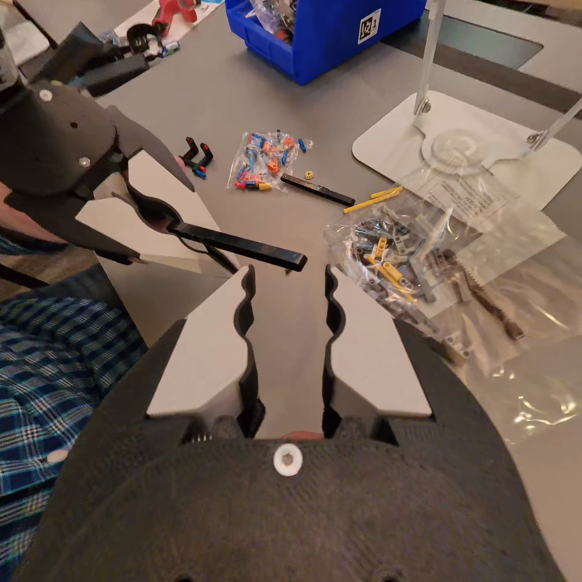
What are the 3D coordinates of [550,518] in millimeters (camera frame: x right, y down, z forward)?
(186, 163, 175)

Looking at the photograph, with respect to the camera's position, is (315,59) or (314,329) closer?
(314,329)

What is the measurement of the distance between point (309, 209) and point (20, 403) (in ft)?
1.036

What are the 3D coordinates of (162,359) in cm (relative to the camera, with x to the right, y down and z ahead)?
(-4.0, 2.1, 7.6)

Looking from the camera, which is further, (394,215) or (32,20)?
(32,20)

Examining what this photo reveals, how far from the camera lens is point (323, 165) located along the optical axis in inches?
13.19

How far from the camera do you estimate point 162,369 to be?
0.072 m

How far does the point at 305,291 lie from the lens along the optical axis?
269 millimetres

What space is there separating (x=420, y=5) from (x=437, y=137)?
0.305 metres

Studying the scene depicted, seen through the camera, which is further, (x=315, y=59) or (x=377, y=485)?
(x=315, y=59)

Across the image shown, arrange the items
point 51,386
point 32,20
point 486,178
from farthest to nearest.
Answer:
point 32,20 → point 486,178 → point 51,386

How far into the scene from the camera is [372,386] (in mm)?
68

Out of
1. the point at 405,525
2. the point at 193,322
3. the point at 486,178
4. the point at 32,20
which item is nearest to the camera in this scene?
the point at 405,525

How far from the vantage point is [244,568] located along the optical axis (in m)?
0.037

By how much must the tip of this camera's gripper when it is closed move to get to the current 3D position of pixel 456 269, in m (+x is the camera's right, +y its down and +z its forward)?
(0.167, -0.006, 0.094)

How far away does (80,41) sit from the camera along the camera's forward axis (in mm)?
513

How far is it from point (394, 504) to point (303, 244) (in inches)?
10.45

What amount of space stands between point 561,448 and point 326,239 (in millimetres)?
268

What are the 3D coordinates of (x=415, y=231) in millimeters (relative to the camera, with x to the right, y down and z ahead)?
(138, -66, 271)

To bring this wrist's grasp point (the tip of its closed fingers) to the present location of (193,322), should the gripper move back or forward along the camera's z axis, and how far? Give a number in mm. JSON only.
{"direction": "back", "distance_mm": 63}

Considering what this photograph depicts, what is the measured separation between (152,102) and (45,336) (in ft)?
1.417

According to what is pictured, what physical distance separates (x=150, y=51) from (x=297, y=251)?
640 mm

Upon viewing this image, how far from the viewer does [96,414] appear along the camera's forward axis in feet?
0.199

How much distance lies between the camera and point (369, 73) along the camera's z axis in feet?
1.297

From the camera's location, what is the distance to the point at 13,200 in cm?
14.0

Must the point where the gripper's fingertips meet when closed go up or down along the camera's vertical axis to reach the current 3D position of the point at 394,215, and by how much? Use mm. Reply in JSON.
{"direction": "up", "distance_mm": 72}

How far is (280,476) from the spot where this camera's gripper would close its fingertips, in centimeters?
11.7
